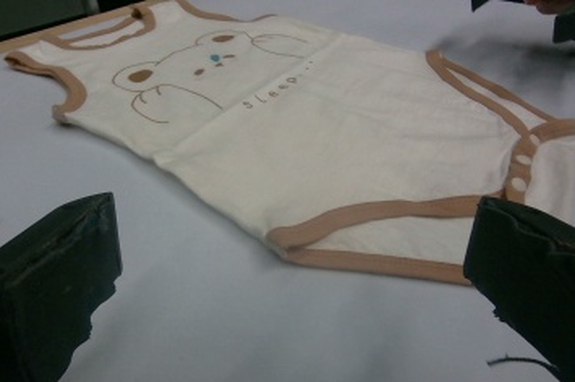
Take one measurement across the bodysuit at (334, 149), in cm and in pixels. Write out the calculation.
Actual span ≈ 34.8 cm
Endpoints: (67, 94), (571, 198)
Span in the image = √((571 - 67)² + (198 - 94)²) = 515 px
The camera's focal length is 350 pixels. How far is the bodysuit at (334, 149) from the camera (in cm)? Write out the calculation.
Distance from the camera = focal length × actual span / span in the image = 350 × 34.8 / 515 = 23.7 cm
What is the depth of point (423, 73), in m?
0.31
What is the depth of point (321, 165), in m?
0.21
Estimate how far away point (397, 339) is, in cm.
14.0
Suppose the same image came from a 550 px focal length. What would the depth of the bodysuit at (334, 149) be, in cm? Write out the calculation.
Distance from the camera = focal length × actual span / span in the image = 550 × 34.8 / 515 = 37.2 cm
